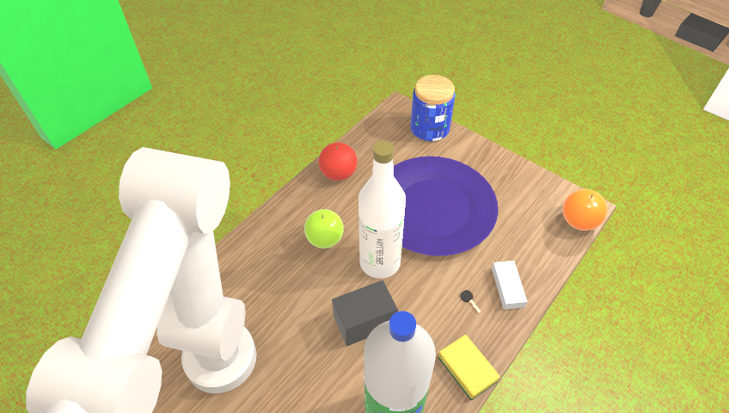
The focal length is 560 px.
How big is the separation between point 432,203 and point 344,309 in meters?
0.320

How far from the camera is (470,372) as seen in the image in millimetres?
883

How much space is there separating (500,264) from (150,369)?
2.083 ft

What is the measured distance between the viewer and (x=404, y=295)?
995 mm

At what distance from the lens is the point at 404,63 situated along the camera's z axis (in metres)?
2.391

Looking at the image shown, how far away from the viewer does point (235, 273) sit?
1026 mm

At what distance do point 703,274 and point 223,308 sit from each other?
1581mm

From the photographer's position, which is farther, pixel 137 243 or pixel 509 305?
pixel 509 305

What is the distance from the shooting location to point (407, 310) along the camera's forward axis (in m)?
0.977

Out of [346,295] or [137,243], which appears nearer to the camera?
[137,243]

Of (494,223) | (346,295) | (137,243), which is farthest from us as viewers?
(494,223)

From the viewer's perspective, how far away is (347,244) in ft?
3.487

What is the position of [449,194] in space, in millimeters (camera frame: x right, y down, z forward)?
(172, -25, 1133)

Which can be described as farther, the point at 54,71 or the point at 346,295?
the point at 54,71

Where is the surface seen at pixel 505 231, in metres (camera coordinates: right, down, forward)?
(0.271, 0.049, 1.079)

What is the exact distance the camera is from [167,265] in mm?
616

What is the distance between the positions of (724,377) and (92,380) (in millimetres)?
1631

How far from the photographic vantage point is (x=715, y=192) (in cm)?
194.5

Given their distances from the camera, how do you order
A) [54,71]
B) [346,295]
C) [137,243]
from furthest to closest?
[54,71]
[346,295]
[137,243]

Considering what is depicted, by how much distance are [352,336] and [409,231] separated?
25.0 cm

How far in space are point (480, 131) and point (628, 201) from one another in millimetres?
578

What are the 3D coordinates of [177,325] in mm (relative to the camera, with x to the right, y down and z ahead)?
(-260, 166, 777)

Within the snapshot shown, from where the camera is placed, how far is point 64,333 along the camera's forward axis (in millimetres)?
1632
